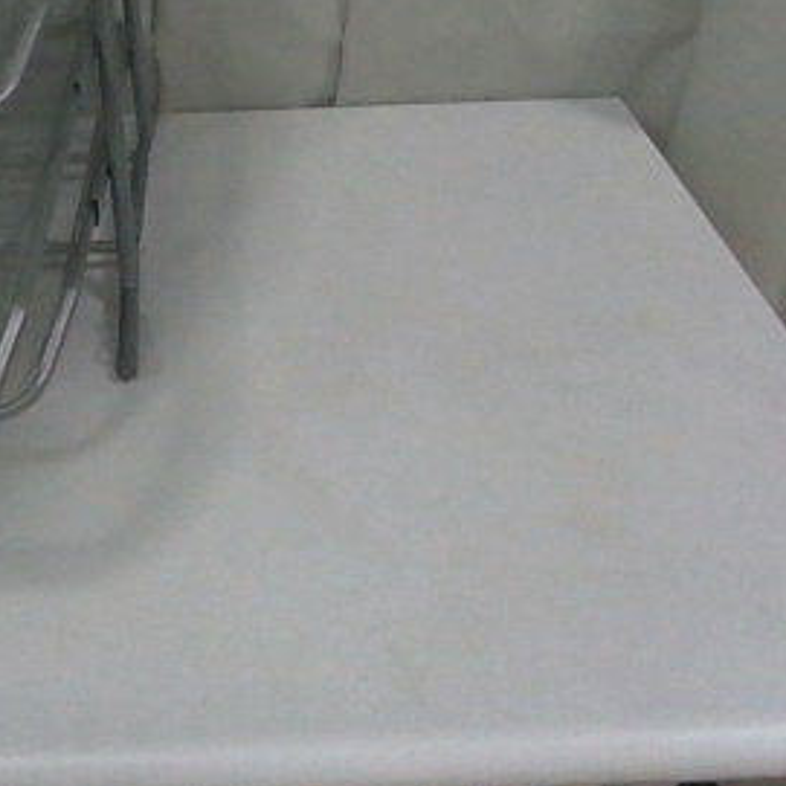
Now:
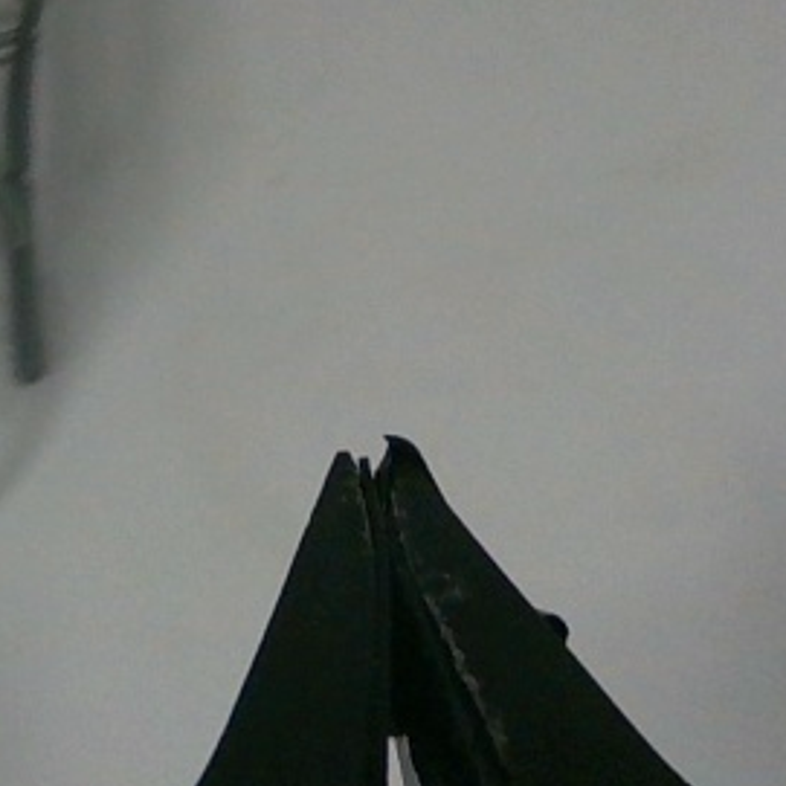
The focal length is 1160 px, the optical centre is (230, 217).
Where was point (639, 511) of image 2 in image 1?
[574, 525]
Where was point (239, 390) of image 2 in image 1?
[286, 411]
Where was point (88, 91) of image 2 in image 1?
[182, 207]
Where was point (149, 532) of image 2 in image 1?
[211, 486]
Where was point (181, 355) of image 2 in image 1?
[244, 383]
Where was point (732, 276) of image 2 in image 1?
[652, 402]
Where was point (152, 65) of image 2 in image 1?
[233, 200]
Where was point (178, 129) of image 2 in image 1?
[251, 244]
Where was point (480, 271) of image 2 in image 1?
[473, 369]
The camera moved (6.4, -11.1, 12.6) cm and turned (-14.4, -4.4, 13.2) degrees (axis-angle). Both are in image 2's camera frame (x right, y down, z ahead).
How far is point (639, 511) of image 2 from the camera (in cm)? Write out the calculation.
In image 1: (574, 525)
Lens distortion: small
With the camera's turn undone = (574, 525) rotated by (14.4, 4.4, -13.2) degrees = (691, 137)
Parallax in y = 137 - 511 = -374 px
Pixels from centre = 137 - 217 = -80 px
Depth = (focal length · move down - pixels from centre · move ahead) / parallax = (1160 · (-11.1) - (-80) · 12.6) / (-374) = (-12876 - (-1008)) / (-374) = -11868 / (-374) = 31.7 cm
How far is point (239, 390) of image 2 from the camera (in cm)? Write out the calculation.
In image 1: (286, 411)
Lens distortion: small
With the camera's turn undone = (286, 411) rotated by (14.4, 4.4, -13.2) degrees = (384, 92)
Parallax in y = 92 - 390 = -298 px
Pixels from centre = 92 - 217 = -125 px
Depth = (focal length · move down - pixels from centre · move ahead) / parallax = (1160 · (-11.1) - (-125) · 12.6) / (-298) = (-12876 - (-1575)) / (-298) = -11301 / (-298) = 37.9 cm
